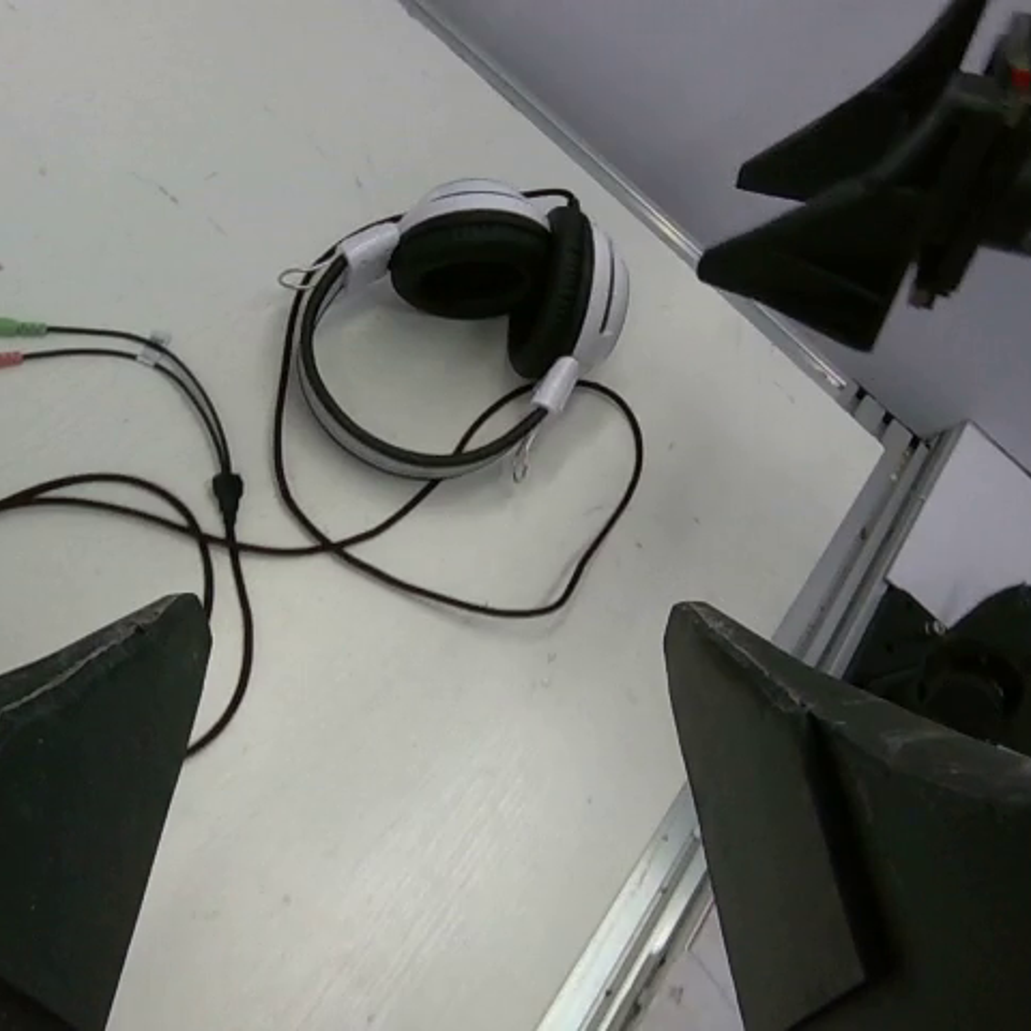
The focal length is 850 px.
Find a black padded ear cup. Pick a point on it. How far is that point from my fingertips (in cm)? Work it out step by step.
Where the fingertips would meet: pixel (432, 618), depth ≈ 14.9 cm
Black padded ear cup: pixel (544, 331), depth ≈ 48.7 cm
Ahead = object depth - fingertip depth = 48.7 - 14.9 = 33.8 cm
Right of the fingertips ≈ 5.2 cm
Down from the fingertips ≈ -12.7 cm
Total distance = √(ahead² + right² + down²) = √(33.8² + 5.2² + (-12.7)²) = 36.5 cm
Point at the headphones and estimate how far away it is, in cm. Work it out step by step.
Position in the image: (475, 252)
Edge pixels: (312, 409), (611, 243)
Size in the image = √((611 - 312)² + (409 - 243)²) = 342 px
Physical size ≈ 19.6 cm
Distance = focal length · physical size / size in the image = 850 · 19.6 / 342 = 48.7 cm
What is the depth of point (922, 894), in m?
0.066
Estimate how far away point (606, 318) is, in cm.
49.1
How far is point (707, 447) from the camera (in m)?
0.584
